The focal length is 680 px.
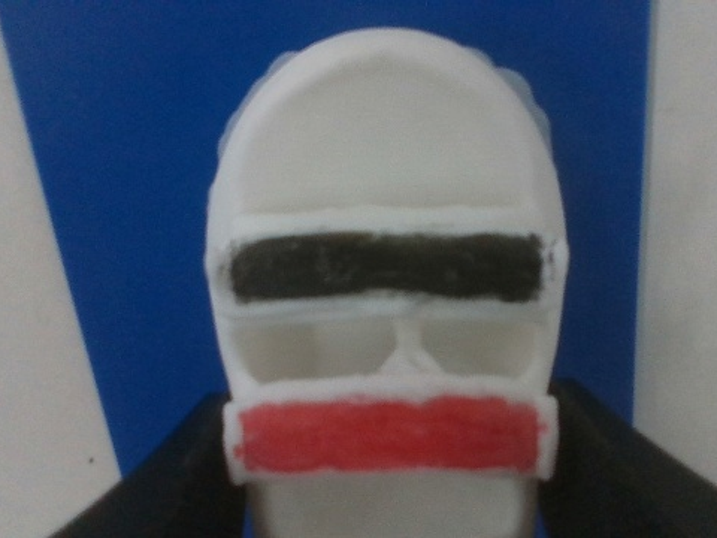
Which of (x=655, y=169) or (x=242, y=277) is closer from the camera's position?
(x=242, y=277)

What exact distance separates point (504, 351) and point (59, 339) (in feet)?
0.284

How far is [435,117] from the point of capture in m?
0.095

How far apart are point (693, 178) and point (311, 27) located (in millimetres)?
73

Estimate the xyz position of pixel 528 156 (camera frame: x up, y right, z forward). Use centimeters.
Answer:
(1.6, 2.4, 9.7)

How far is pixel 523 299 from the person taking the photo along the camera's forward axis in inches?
3.61

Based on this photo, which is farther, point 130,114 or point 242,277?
point 130,114

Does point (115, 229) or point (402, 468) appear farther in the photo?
point (115, 229)

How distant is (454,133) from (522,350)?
0.032m

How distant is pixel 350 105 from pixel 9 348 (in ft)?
0.279

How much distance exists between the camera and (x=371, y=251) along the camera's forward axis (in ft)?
0.301

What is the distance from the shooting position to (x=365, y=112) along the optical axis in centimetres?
9.5

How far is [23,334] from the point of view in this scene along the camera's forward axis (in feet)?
0.432

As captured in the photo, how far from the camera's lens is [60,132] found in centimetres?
11.7

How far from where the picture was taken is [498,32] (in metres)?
0.112

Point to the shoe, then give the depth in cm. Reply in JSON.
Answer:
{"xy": [384, 195], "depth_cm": 9.5}

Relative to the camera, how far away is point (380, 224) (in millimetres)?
92

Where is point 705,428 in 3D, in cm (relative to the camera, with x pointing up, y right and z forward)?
(-3.4, 7.5, 14.5)
